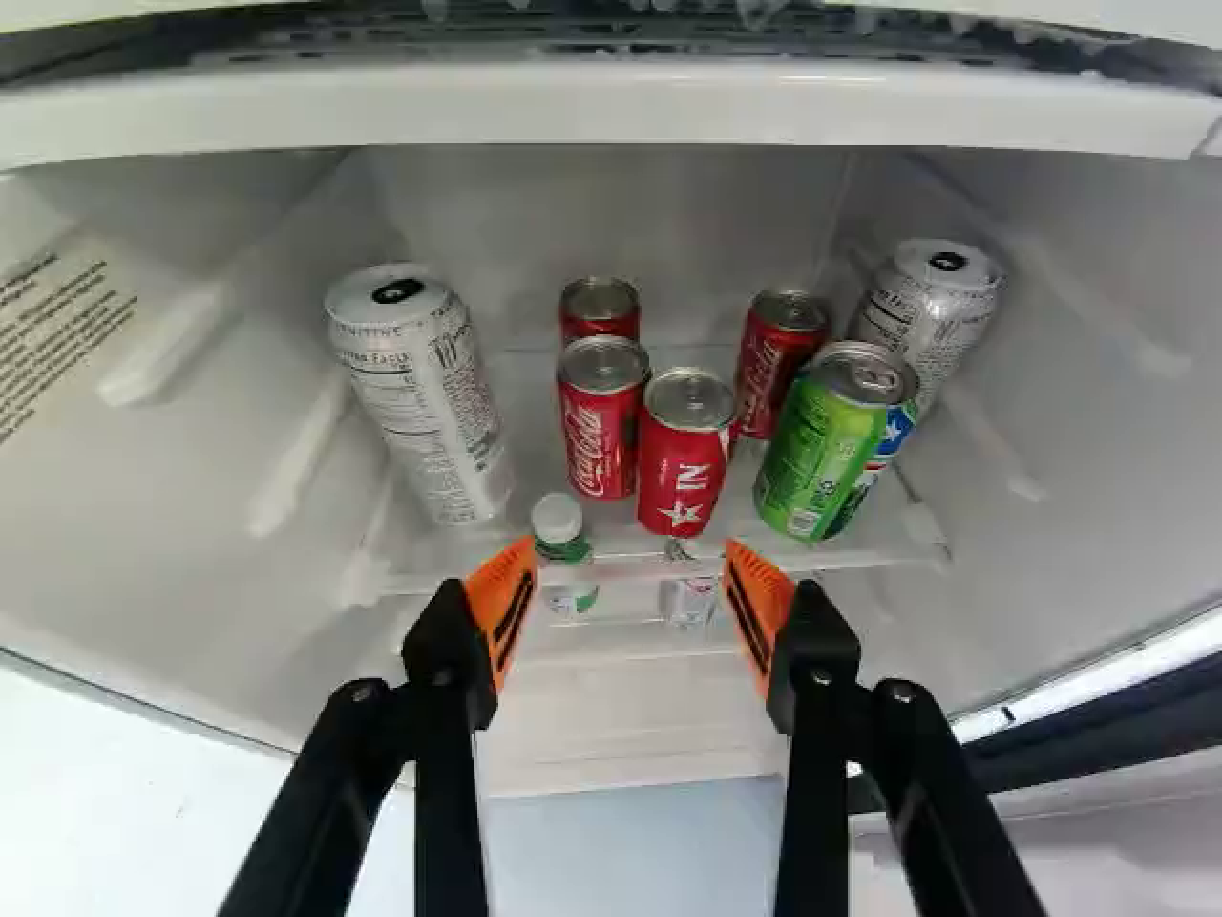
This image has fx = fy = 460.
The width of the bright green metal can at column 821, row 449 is 0.052 meters.
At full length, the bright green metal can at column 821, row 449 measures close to 0.125 meters.
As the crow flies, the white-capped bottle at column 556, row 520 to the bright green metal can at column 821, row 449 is 0.205 meters.
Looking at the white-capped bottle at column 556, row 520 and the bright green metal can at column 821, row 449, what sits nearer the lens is the bright green metal can.
